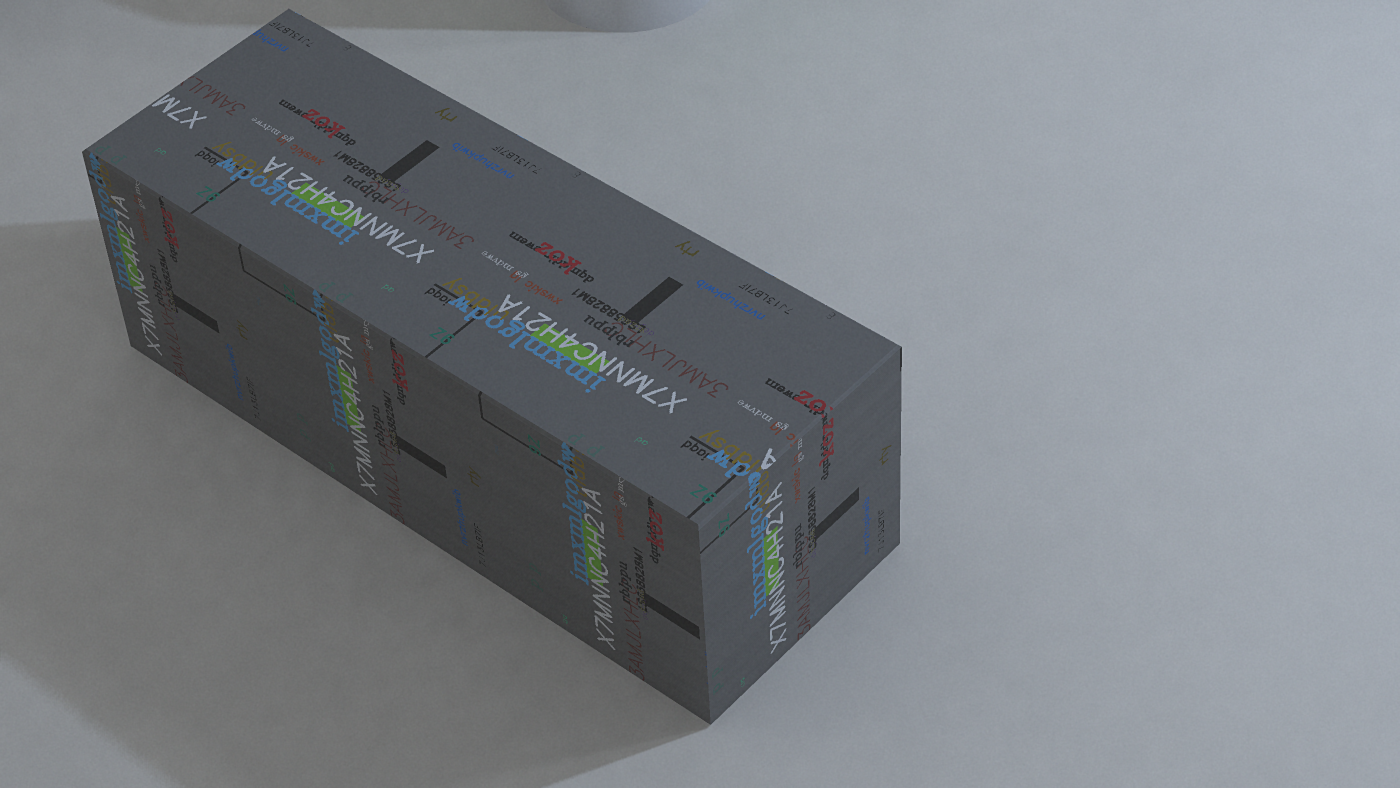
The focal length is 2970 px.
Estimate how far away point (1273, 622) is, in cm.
73.0
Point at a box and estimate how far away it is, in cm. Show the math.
Location: (507, 356)
Endpoints: (148, 106), (866, 575)
Span in pixels = sqrt((866 - 148)^2 + (575 - 106)^2) = 858 px
Real span: about 22.2 cm
Distance = focal length * real span / span in pixels = 2970 * 22.2 / 858 = 76.8 cm
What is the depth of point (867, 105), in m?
0.87
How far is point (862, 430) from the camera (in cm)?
70.5
